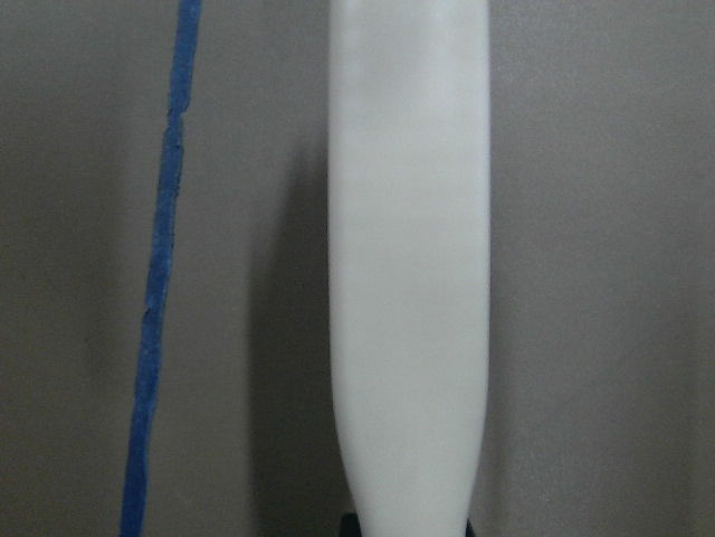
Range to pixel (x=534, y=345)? Approximately 224 mm.
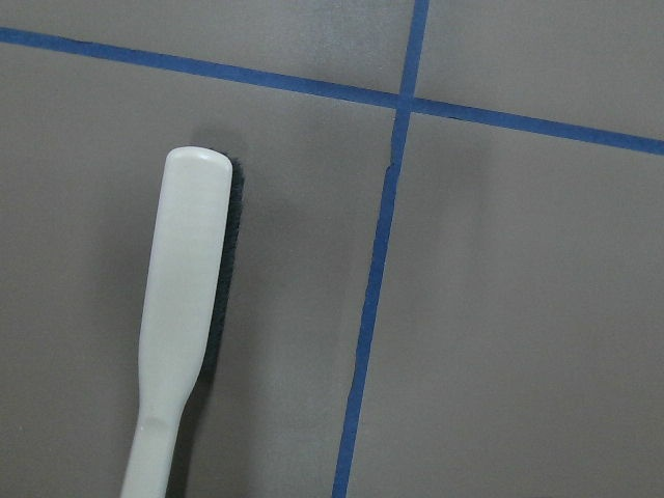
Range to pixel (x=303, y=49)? Approximately 328 mm.
